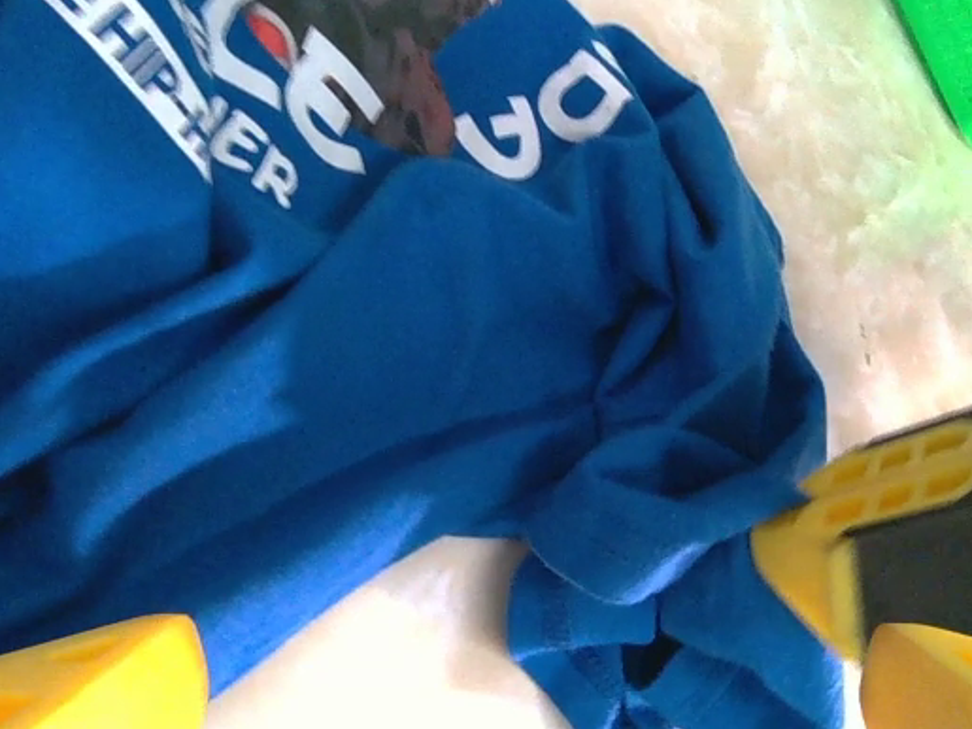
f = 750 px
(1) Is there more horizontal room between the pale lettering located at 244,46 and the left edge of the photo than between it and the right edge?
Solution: No
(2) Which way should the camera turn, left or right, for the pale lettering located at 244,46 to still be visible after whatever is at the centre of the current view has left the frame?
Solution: Left
